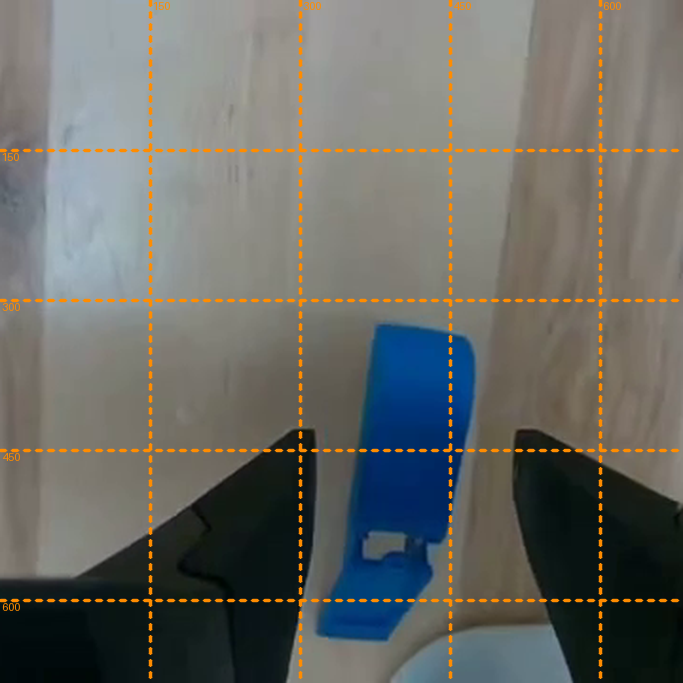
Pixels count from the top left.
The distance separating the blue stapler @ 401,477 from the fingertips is 0.6 centimetres.
